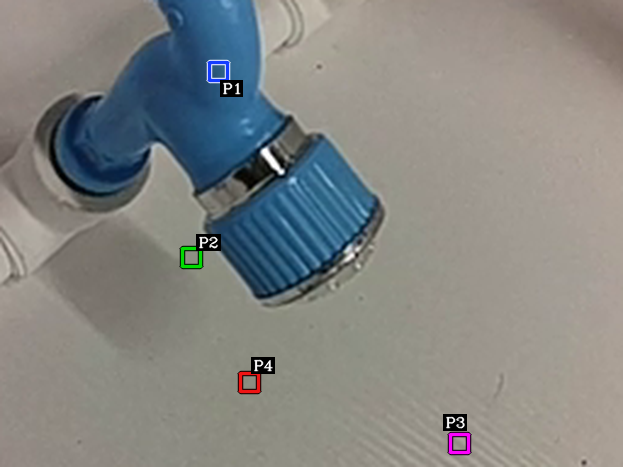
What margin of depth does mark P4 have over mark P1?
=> approximately 10 cm
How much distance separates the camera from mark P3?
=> approximately 30 cm
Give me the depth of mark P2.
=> approximately 30 cm
